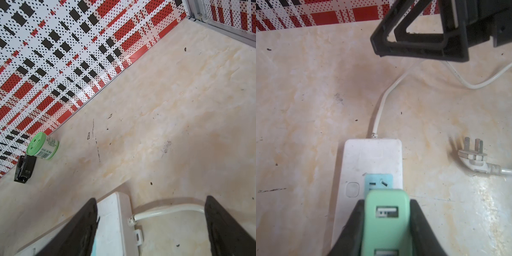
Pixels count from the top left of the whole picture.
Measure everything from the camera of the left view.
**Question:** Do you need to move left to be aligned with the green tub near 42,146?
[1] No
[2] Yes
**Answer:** [2]

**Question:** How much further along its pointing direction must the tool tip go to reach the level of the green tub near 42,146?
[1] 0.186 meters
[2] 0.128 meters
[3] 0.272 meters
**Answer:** [3]

